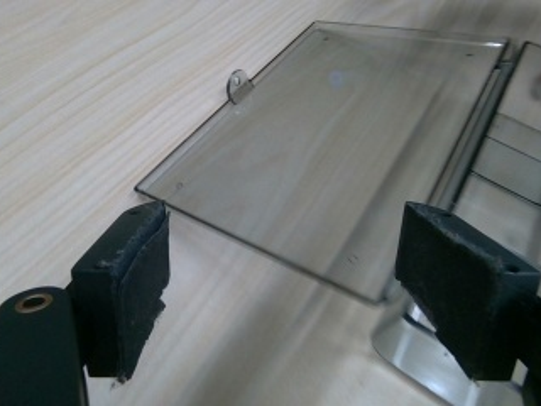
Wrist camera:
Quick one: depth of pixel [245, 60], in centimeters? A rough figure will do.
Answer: ~24 centimeters.
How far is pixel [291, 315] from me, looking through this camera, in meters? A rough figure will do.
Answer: ~0.16 meters.
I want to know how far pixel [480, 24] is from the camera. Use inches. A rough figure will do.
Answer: ~12 inches.
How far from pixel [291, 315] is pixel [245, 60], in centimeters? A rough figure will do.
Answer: ~17 centimeters.
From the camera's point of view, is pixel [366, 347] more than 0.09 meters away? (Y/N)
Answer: Y.
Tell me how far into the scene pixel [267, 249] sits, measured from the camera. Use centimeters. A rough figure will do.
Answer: ~17 centimeters.
